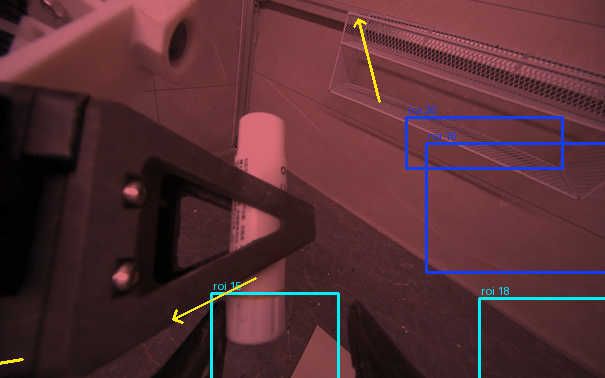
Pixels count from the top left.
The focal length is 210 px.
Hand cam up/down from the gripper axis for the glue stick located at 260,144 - Up
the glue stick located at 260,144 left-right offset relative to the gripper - Left: 0.5 inches
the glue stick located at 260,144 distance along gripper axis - 1.2 inches
